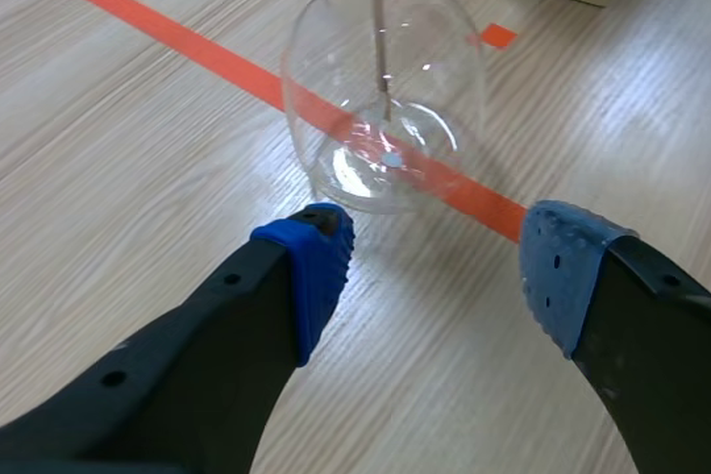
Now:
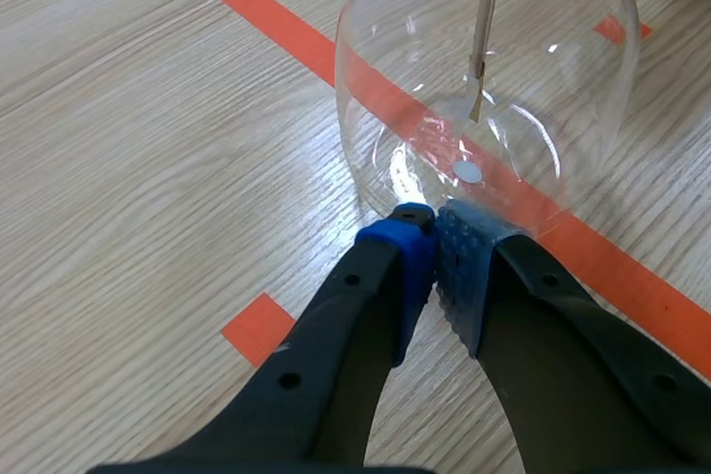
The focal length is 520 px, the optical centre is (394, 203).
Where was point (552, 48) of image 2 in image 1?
[426, 67]
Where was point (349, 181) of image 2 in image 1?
[305, 178]
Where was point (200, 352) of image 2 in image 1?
hidden
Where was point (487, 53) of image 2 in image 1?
[387, 77]
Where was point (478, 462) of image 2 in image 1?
[423, 351]
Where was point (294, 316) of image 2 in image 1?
hidden
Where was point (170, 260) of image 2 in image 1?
[178, 256]
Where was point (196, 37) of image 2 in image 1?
[163, 85]
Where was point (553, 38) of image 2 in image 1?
[424, 61]
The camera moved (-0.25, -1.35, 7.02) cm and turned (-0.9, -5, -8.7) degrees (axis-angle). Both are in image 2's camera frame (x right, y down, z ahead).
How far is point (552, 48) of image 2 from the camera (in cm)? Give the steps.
Same point in image 1: (426, 67)
Lens distortion: small
Without the rotation = (426, 67) rotated by (0.9, 5, 8.7) degrees = (493, 67)
Parallax in x = 493 - 552 = -59 px
Pixels from centre = 493 - 394 = 99 px
Depth = (focal length * move right - pixels from centre * move ahead) / parallax = (520 * (-0.25) - 99 * 7.02) / (-59) = (-130 - 694.98) / (-59) = -824.98 / (-59) = 14.0 cm
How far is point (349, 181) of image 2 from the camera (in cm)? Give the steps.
Same point in image 1: (305, 178)
Lens distortion: small
Without the rotation = (305, 178) rotated by (0.9, 5, 8.7) degrees = (356, 161)
Parallax in y = 161 - 181 = -20 px
Pixels from centre = 161 - 203 = -42 px
Depth = (focal length * move down - pixels from centre * move ahead) / parallax = (520 * (-1.35) - (-42) * 7.02) / (-20) = (-702 - (-294.84)) / (-20) = -407.16 / (-20) = 20.4 cm
